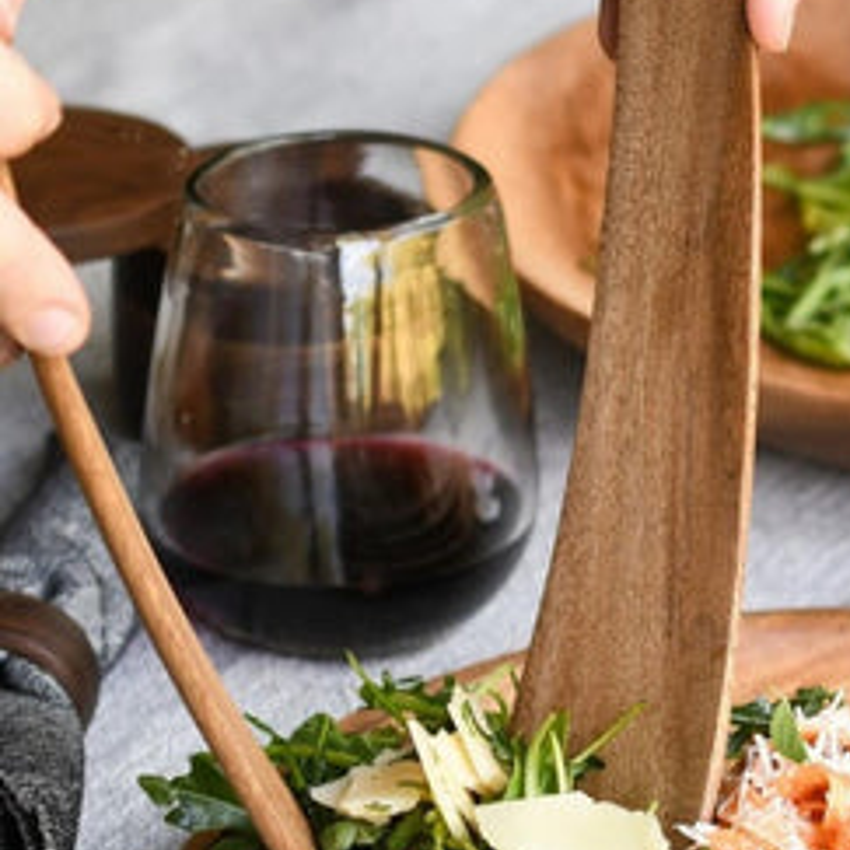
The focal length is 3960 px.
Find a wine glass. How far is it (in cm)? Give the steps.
Pixel: (337, 393)
Edges: (330, 652), (344, 134)
Span in the image = √((344 - 330)² + (652 - 134)²) = 518 px
Actual span ≈ 11.9 cm
Distance from the camera = focal length · actual span / span in the image = 3960 · 11.9 / 518 = 91.0 cm
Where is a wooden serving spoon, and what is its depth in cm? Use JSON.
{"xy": [662, 327], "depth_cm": 81.8}
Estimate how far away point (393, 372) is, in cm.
90.0
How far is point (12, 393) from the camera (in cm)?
106.5
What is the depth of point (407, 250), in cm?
88.8
